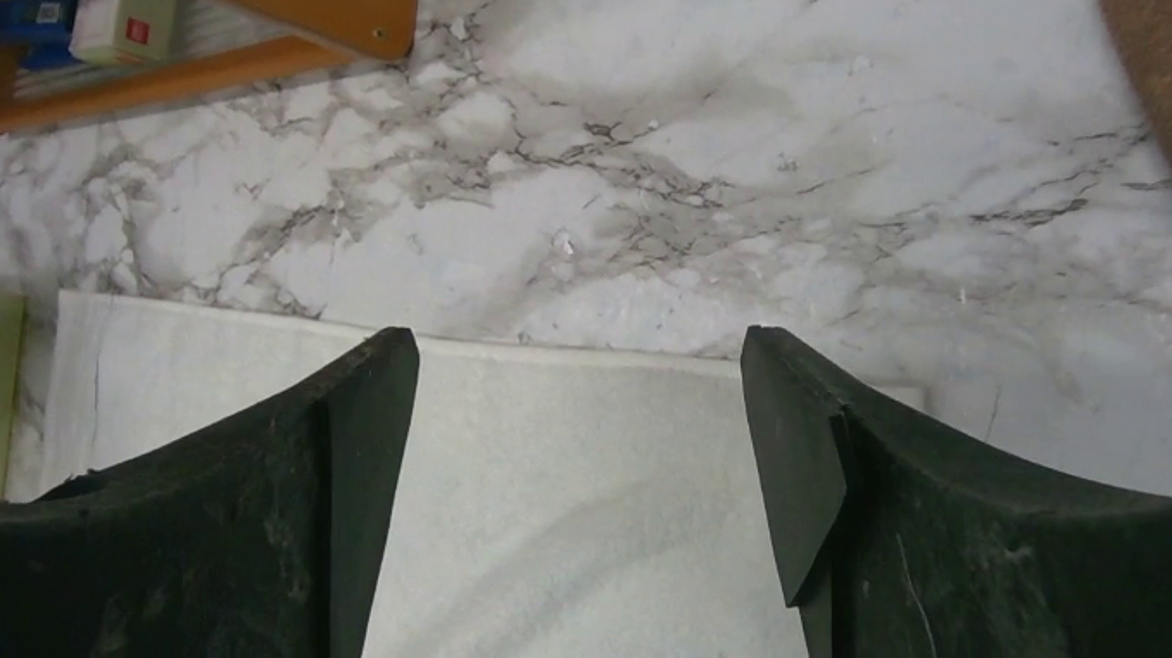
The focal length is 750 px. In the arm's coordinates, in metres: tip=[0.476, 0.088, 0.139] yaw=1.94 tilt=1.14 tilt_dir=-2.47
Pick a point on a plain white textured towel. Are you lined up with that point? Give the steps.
Plain white textured towel: at (575, 546)
Going straight down, the gripper lands at: (789, 354)
Offset right in the image ≈ -0.090 m
Offset up in the image ≈ -0.072 m
Image right, in the arm's axes = (cos(yaw), sin(yaw)) = (cos(1.94), sin(1.94)) = (-0.361, 0.933)
Image up, in the arm's axes = (-sin(yaw), cos(yaw)) = (-0.933, -0.361)
Move = offset right × image right + offset up × image up = -0.090 × (-0.361, 0.933) + (-0.072) × (-0.933, -0.361) = (0.100, -0.058) m
New position = tip + move = (0.476, 0.088) + (0.100, -0.058) = (0.576, 0.030) m
Length of the move = √(0.100² + (-0.058)²) = 0.116 m
Lined up (within 0.02 m)? 0.116 ≥ 0.02, so no
